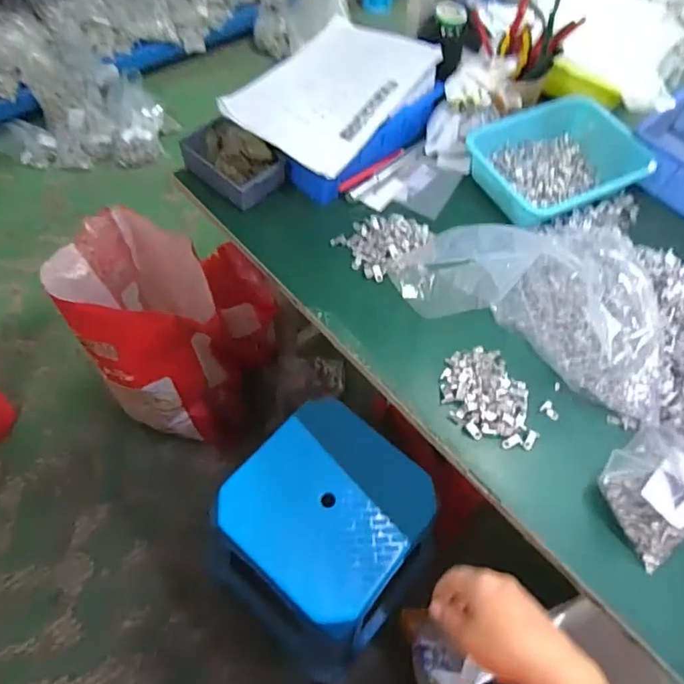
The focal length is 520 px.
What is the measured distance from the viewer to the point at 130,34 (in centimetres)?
181.5

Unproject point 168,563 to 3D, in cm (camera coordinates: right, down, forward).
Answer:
(-40.3, 51.4, 120.2)

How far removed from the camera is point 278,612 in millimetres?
1084

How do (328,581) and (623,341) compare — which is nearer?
(623,341)

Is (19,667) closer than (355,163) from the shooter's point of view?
No

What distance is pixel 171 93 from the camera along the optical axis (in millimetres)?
1956

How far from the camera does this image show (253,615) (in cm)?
111.2

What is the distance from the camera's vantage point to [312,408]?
911 millimetres

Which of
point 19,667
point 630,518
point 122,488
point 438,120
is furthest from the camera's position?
point 122,488

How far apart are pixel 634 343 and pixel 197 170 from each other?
656 millimetres

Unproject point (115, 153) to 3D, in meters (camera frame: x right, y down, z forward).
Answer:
(-0.749, -0.622, 1.709)

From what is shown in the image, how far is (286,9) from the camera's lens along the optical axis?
200.4 cm

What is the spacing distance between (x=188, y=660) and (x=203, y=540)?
24.2cm

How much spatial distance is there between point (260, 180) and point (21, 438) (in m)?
1.063

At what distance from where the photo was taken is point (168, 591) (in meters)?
1.178

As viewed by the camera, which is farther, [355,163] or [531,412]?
[355,163]

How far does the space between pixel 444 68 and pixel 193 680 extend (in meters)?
1.268

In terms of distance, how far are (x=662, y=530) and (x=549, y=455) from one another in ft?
0.538

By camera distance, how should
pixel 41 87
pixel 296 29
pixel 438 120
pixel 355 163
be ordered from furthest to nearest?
pixel 296 29 → pixel 41 87 → pixel 438 120 → pixel 355 163

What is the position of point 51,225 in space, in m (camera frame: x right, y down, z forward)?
(-0.977, -0.393, 1.741)

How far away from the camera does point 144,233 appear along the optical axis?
1.015 meters

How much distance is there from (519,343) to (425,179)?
12.76 inches

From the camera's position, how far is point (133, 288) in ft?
3.648
